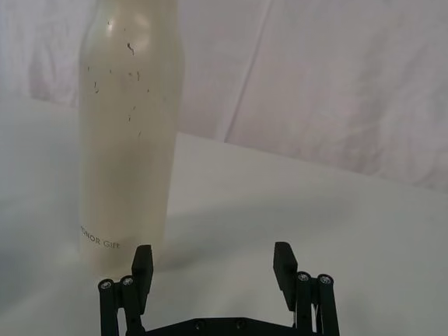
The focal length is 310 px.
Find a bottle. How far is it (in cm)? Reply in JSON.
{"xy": [131, 54], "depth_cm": 16.8}
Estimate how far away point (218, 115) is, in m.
0.567
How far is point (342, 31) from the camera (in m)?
0.476
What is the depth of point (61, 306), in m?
0.207
